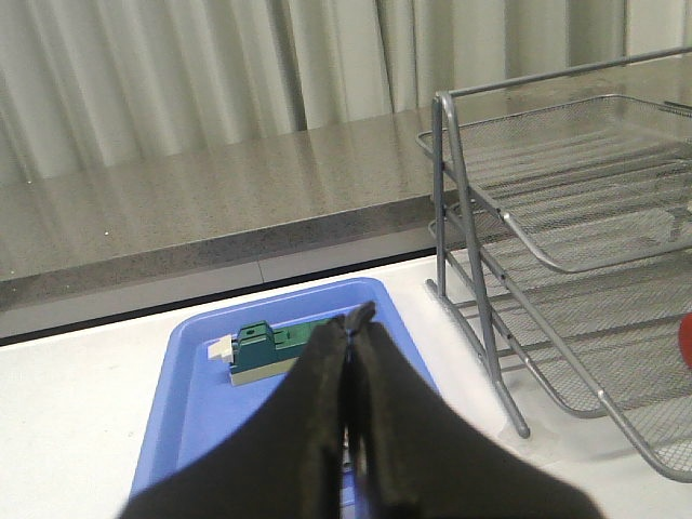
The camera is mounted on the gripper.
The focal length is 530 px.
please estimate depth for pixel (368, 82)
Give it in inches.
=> ~49.1 in.
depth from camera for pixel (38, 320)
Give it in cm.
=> ~73.9 cm.
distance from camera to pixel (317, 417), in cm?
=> ~7.7 cm.
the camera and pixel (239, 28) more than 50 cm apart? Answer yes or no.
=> Yes.
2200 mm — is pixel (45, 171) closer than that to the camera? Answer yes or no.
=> Yes.
